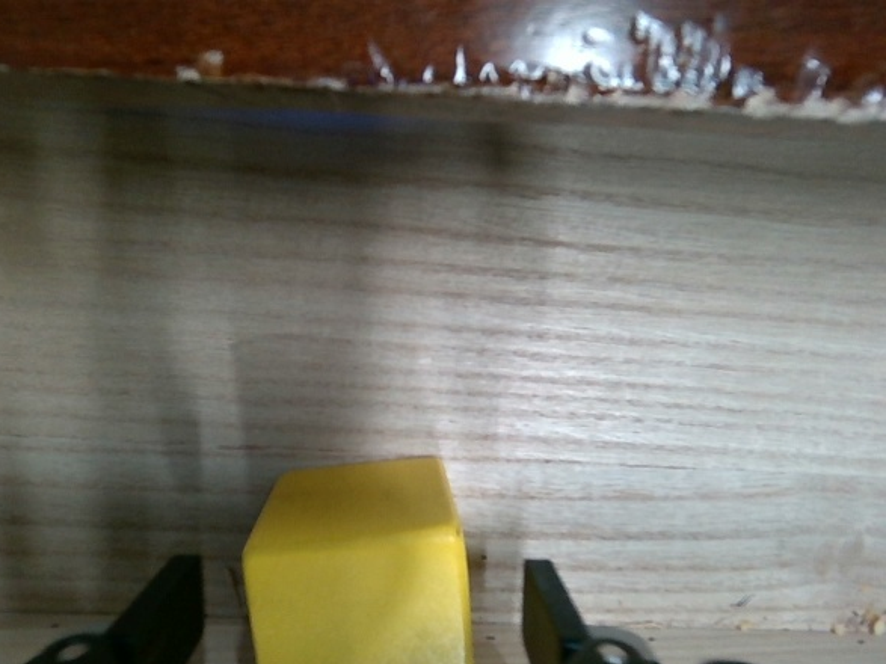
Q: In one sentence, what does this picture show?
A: It shows a close view of a yellow block between the open fingers of a gripper, against a pale wood-grain surface below a shiny reddish-brown wooden edge.
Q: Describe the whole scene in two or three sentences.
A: A yellow block sits between two dark gripper fingers at the bottom of the view, in front of a pale surface with wood grain. Across the top runs a glossy reddish-brown wooden edge that is chipped and rough along its lower side. A few small crumbs or chips lie near the lower right corner.
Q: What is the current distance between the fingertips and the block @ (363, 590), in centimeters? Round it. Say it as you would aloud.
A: Four centimetres
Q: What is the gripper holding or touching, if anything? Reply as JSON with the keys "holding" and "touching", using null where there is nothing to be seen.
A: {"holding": null, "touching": null}
